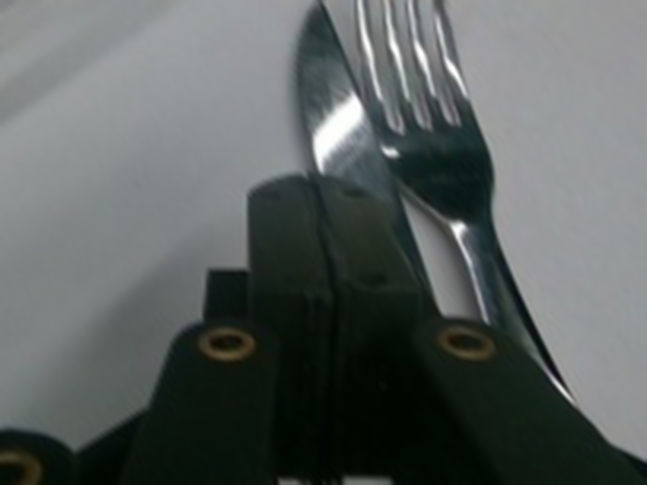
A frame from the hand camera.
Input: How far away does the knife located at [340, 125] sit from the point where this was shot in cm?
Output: 14.9 centimetres.
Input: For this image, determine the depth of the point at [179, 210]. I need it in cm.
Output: 13.8 centimetres.
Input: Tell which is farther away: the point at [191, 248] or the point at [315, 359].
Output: The point at [191, 248].
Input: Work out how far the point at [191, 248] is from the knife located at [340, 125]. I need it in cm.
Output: 4.3 centimetres.
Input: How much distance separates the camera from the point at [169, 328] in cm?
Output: 12.7 centimetres.
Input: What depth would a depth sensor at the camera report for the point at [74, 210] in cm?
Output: 13.4 centimetres.
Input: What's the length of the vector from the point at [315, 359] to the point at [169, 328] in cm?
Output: 5.6 centimetres.
